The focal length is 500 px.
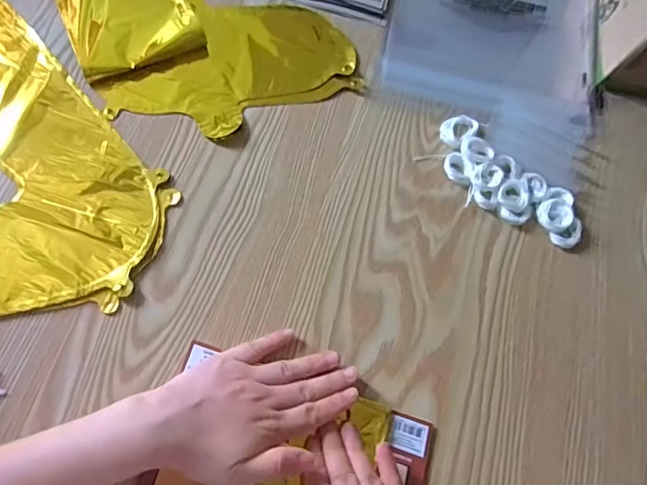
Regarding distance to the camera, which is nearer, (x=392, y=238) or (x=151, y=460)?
(x=151, y=460)

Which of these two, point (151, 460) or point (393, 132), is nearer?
point (151, 460)

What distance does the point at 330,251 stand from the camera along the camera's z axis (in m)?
0.437

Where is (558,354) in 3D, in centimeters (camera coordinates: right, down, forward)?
(18.3, 8.9, 43.9)

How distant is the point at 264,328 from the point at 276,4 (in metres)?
0.353

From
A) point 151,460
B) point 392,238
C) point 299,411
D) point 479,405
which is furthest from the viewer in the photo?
point 392,238

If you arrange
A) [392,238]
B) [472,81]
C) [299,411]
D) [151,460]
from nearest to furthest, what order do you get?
[151,460] < [299,411] < [392,238] < [472,81]

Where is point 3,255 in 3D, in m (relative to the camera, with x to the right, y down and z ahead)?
(-0.265, 0.011, 0.375)

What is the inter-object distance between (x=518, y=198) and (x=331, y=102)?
0.192 meters

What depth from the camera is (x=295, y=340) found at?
0.401 m

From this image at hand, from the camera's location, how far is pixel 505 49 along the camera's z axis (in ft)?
1.841

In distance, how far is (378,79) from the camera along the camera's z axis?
1.700 feet

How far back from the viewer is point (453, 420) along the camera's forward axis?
1.319ft

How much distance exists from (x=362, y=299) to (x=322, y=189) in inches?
4.15

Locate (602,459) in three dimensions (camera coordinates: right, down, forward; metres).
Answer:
(0.202, 0.161, 0.414)

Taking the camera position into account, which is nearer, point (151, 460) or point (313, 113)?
point (151, 460)

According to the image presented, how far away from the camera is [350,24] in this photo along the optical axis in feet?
1.759

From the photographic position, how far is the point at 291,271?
42.4cm

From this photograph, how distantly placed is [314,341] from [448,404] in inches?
4.35

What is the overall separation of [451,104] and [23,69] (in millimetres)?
424

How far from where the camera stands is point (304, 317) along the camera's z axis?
41.1cm

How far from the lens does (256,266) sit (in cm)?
41.9

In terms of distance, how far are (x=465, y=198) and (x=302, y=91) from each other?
0.185 m
